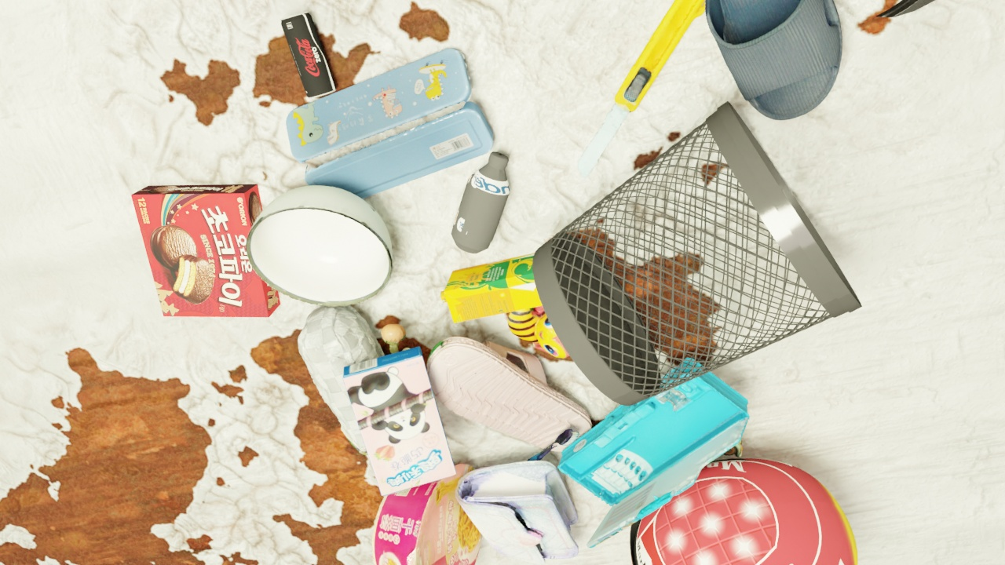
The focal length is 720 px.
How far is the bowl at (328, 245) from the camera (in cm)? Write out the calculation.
Edge pixels: (246, 246), (391, 246)
Real size across the line of sight ≈ 15.7 cm
Apparent size = 391 - 246 = 145 px
Distance from the camera = focal length * real size / apparent size = 720 * 15.7 / 145 = 78.0 cm
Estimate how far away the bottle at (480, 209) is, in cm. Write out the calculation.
Edge pixels: (500, 152), (465, 251)
Real size across the line of sight ≈ 11.3 cm
Apparent size = sqrt((500 - 465)^2 + (251 - 152)^2) = 105 px
Distance from the camera = focal length * real size / apparent size = 720 * 11.3 / 105 = 77.5 cm
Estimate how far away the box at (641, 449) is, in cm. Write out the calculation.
Edge pixels: (588, 544), (746, 400)
Real size across the line of sight ≈ 23.7 cm
Apparent size = sqrt((746 - 588)^2 + (544 - 400)^2) = 214 px
Distance from the camera = focal length * real size / apparent size = 720 * 23.7 / 214 = 79.7 cm
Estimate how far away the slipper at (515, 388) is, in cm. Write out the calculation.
Edge pixels: (427, 361), (590, 422)
Real size across the line of sight ≈ 20.9 cm
Apparent size = sqrt((590 - 427)^2 + (422 - 361)^2) = 174 px
Distance from the camera = focal length * real size / apparent size = 720 * 20.9 / 174 = 86.5 cm
